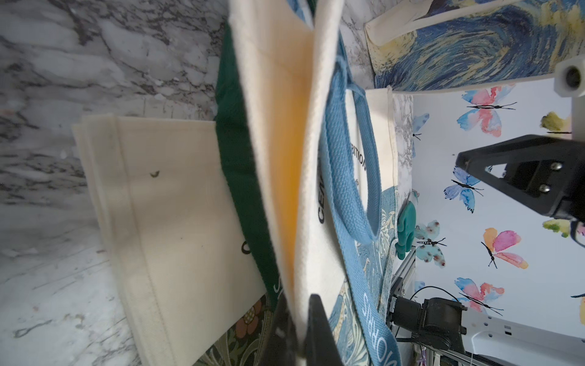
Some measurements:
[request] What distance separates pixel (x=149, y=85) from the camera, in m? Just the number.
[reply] 0.127
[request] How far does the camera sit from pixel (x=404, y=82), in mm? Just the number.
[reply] 403
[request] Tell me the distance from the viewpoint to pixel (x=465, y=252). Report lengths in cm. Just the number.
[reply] 66.0
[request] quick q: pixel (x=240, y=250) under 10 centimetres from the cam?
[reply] no
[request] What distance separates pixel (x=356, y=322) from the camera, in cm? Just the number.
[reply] 17.9
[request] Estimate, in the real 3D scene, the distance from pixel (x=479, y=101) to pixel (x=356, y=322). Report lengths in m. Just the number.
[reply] 0.729
